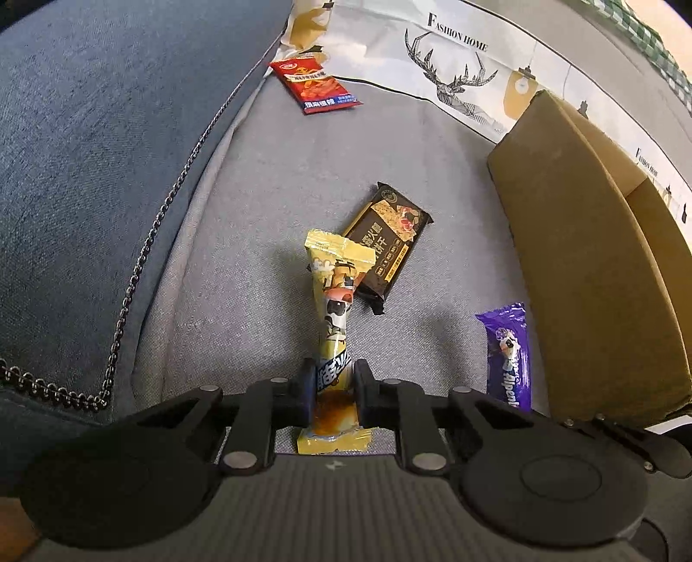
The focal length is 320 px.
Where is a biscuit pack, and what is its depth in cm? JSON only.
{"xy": [389, 242], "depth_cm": 21.6}
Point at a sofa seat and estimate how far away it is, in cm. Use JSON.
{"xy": [260, 208], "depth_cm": 22.4}
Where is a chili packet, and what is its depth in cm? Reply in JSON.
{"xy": [315, 84], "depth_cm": 31.6}
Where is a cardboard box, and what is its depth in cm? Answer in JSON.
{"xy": [597, 277], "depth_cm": 18.5}
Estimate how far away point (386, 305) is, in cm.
21.1
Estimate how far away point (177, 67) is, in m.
0.12
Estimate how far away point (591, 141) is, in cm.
28.4
